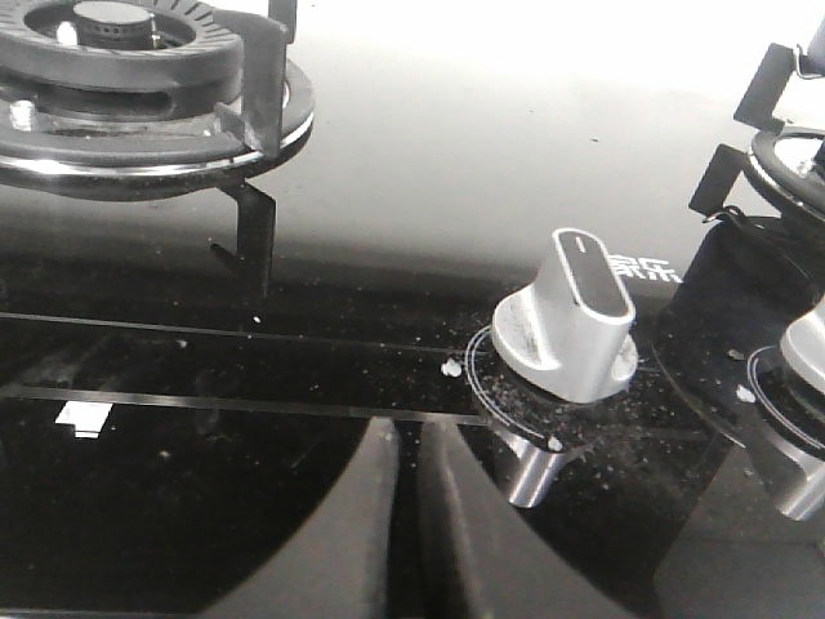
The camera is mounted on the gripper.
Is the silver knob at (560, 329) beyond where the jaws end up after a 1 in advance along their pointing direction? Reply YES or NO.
YES
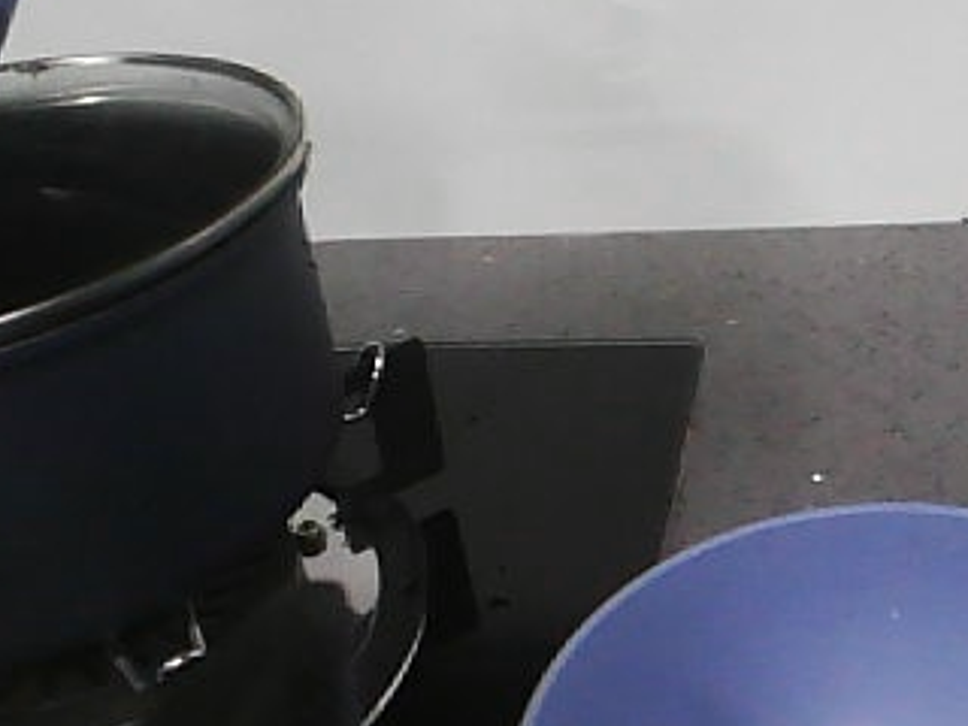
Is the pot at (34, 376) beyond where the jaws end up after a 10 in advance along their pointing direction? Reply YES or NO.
NO
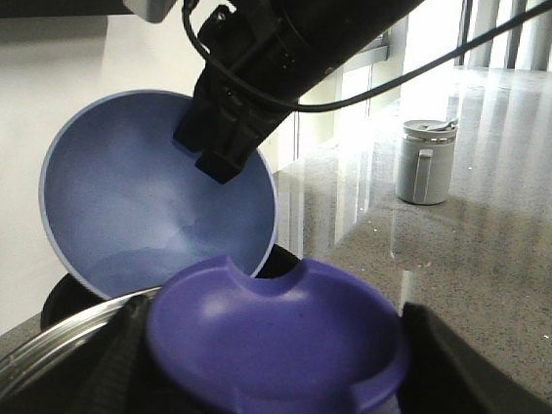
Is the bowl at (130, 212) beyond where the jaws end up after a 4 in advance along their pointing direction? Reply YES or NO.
YES
